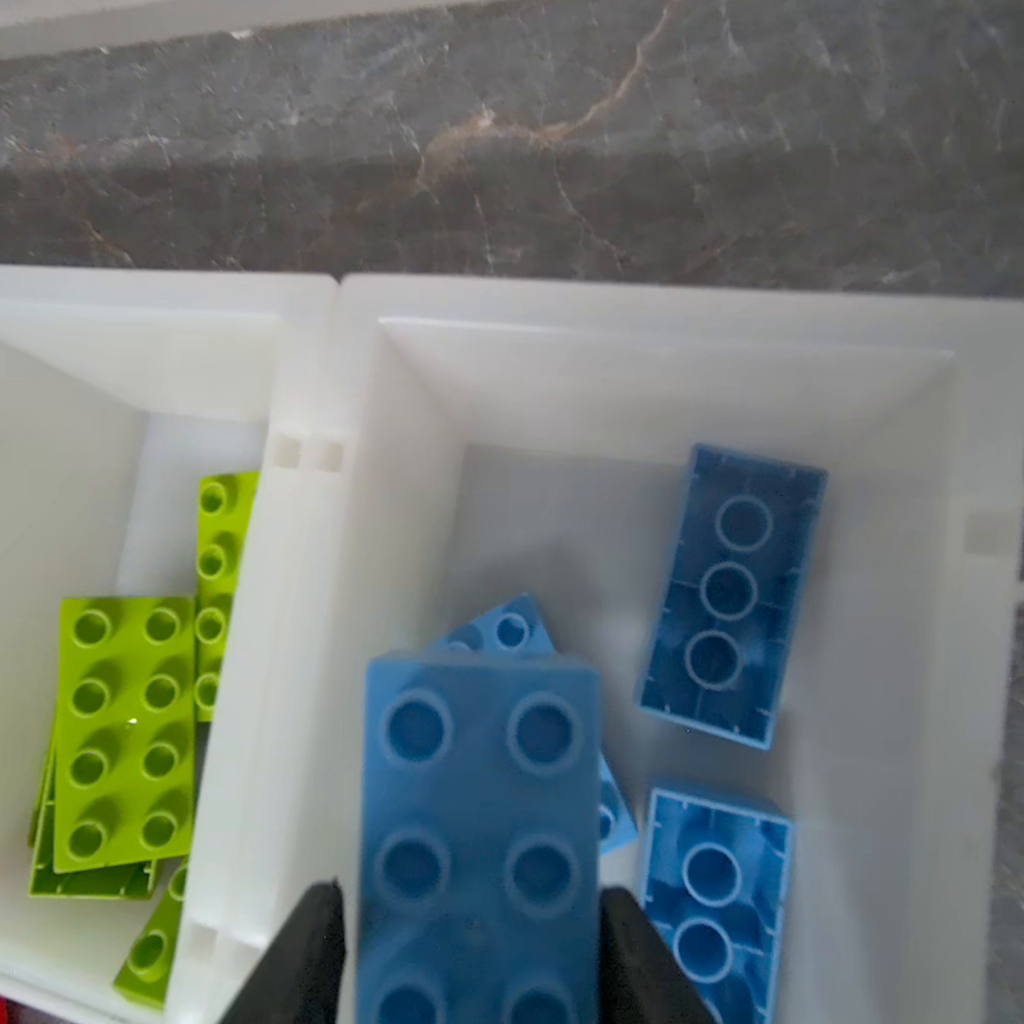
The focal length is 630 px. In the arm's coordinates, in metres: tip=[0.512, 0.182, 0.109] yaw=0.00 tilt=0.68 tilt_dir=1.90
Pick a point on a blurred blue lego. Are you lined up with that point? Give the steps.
Blurred blue lego: at (476, 769)
Going straight down, the gripper lands at: (464, 914)
Offset right in the image ≈ 0.007 m
Offset up in the image ≈ 0.022 m
Image right, in the arm's axes = (cos(yaw), sin(yaw)) = (cos(0.00), sin(0.00)) = (1.000, 0.000)
Image up, in the arm's axes = (-sin(yaw), cos(yaw)) = (0.000, 1.000)
Move = offset right · image right + offset up · image up = 0.007 · (1.000, 0.000) + 0.022 · (0.000, 1.000) = (0.007, 0.022) m
New position = tip + move = (0.512, 0.182) + (0.007, 0.022) = (0.519, 0.204) m
Length of the move = √(0.007² + 0.022²) = 0.023 m
Lined up (within 0.02 m)? 0.023 ≥ 0.02, so no
